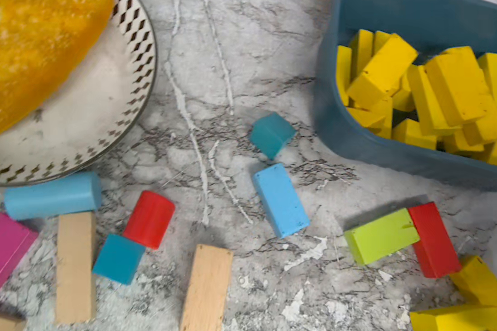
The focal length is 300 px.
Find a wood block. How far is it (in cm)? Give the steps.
Location: (212, 260)
Edges: (188, 289), (226, 296)
Size in pixels = √((226 - 188)² + (296 - 289)²) = 39 px
True size ≈ 2.7 cm
Distance = focal length · true size / size in pixels = 300 · 2.7 / 39 = 20.8 cm
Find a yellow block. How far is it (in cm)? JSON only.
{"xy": [496, 151], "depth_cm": 28.1}
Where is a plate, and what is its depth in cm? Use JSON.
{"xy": [91, 111], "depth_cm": 26.0}
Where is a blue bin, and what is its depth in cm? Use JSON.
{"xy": [439, 19], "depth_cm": 29.9}
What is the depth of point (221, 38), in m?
0.31
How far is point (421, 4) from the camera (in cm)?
28.9
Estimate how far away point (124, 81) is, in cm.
26.7
